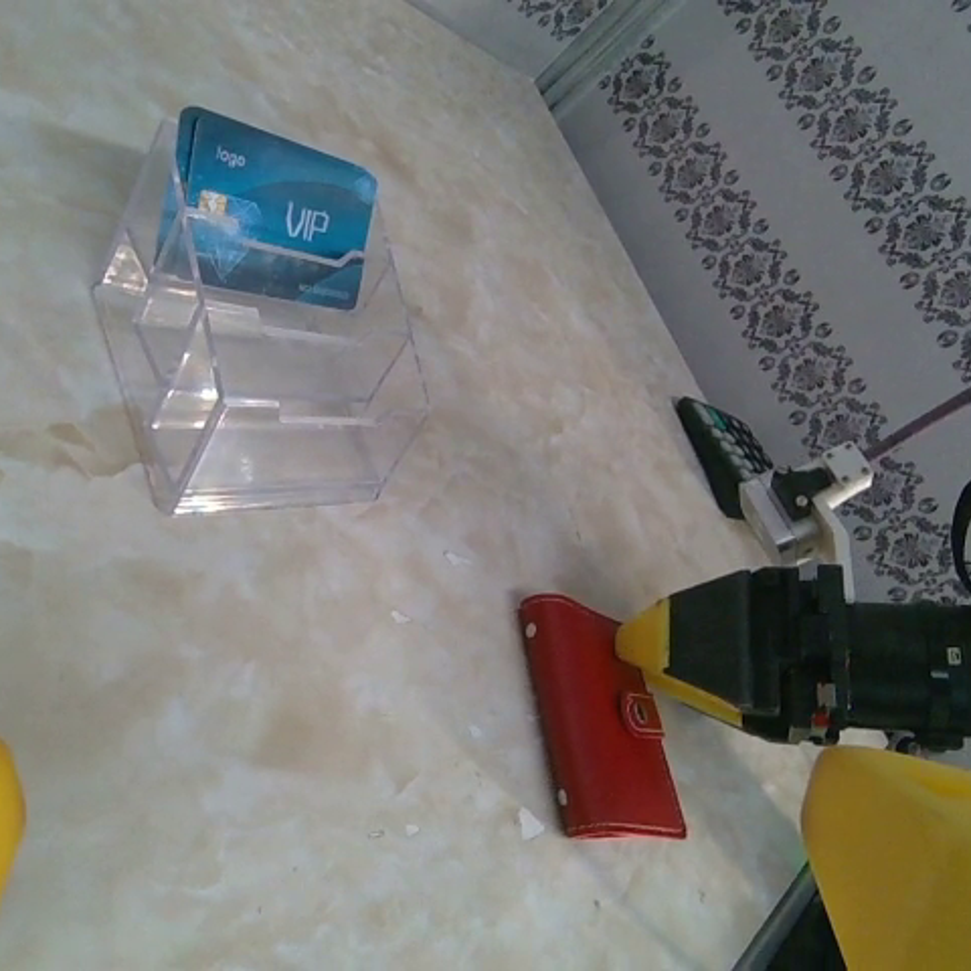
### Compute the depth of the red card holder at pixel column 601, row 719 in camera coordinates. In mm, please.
344 millimeters

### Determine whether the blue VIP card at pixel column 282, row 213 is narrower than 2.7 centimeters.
no

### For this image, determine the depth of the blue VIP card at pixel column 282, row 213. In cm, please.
29.7 centimeters

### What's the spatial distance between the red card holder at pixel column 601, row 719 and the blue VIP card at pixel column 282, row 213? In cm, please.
24.6 centimeters

